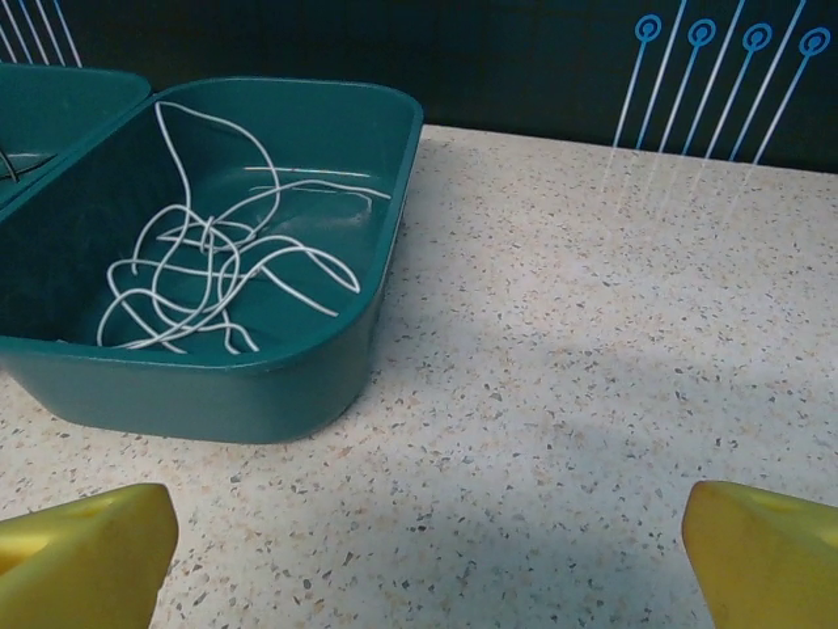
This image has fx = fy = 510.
Right now, the teal bin at x=350, y=134 is 298mm from the gripper tips.
